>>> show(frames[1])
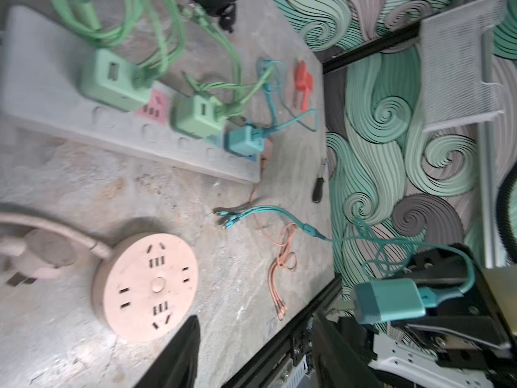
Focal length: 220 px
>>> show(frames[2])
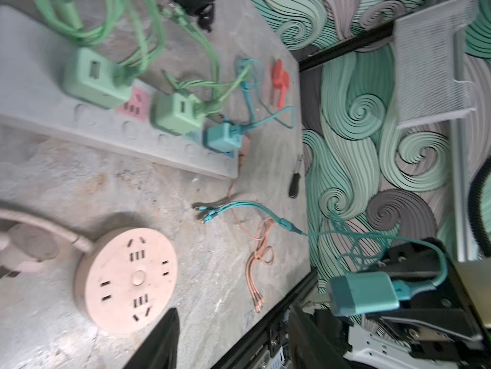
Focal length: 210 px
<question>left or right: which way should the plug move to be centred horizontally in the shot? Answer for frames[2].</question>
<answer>Right</answer>
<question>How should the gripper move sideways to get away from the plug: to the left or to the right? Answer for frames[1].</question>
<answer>Right</answer>
